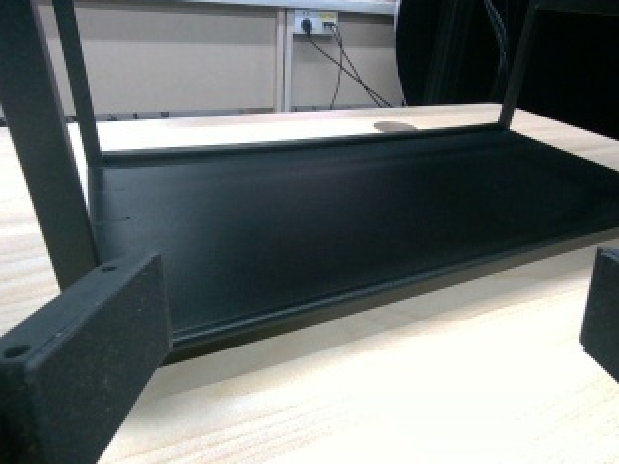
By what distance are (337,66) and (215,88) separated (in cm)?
45.1

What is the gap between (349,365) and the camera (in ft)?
0.644

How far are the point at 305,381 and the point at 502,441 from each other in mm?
82

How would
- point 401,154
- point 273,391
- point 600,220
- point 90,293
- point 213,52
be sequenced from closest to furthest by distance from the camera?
point 90,293 → point 273,391 → point 600,220 → point 401,154 → point 213,52

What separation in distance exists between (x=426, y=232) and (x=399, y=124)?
33.5 centimetres

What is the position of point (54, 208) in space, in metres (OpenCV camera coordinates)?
(-0.075, -0.007, 0.133)

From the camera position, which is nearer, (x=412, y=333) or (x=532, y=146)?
(x=412, y=333)

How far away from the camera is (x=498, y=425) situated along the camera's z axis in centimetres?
17.0

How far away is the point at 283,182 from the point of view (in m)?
0.350

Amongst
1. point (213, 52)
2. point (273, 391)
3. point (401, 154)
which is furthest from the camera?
point (213, 52)

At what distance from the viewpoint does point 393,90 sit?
1.739 m

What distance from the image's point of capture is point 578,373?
196mm

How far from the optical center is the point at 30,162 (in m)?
0.124

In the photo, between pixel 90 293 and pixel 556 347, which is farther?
pixel 556 347

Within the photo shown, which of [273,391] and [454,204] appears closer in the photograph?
[273,391]

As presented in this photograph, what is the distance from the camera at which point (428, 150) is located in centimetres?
45.2

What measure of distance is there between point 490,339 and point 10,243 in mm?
288

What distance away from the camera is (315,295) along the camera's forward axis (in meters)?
0.220

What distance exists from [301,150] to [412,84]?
117.4cm

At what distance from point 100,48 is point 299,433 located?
1.428 m

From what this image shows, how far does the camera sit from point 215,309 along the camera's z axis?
208 millimetres

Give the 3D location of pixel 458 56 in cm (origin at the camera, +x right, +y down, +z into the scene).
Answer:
(46.7, -54.7, 131.7)

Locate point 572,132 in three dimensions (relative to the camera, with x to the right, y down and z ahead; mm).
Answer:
(393, -149, 618)
